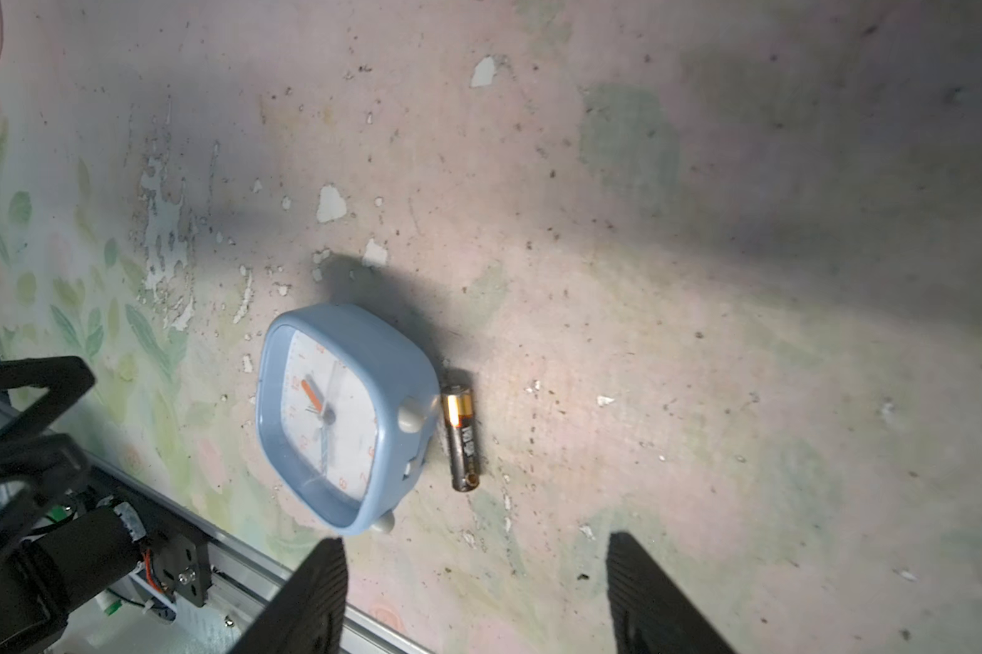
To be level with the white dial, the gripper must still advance 11 cm.
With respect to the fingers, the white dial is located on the left.
